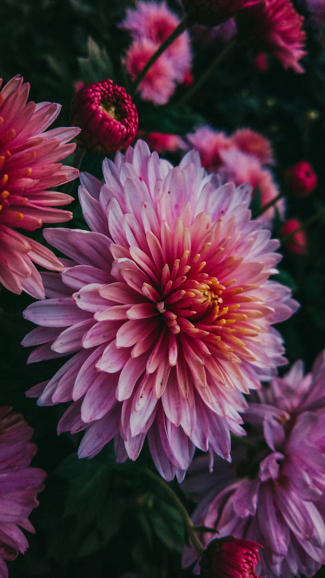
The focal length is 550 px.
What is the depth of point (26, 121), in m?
0.118
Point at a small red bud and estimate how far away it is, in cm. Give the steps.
Pixel: (104, 117)
Opposite edges: (91, 84), (117, 151)
Apparent size = sqrt((117 - 91)**2 + (151 - 84)**2) = 72 px
Physical size ~ 1.7 cm
Distance = focal length * physical size / apparent size = 550 * 1.7 / 72 = 13.0 cm
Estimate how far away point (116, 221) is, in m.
0.125
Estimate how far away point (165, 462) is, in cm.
13.0
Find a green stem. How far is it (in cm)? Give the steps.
Pixel: (178, 505)
Opposite edges: (148, 467), (203, 551)
Apparent size = sqrt((203 - 148)**2 + (551 - 467)**2) = 100 px
Physical size ~ 2.7 cm
Distance = focal length * physical size / apparent size = 550 * 2.7 / 100 = 14.8 cm
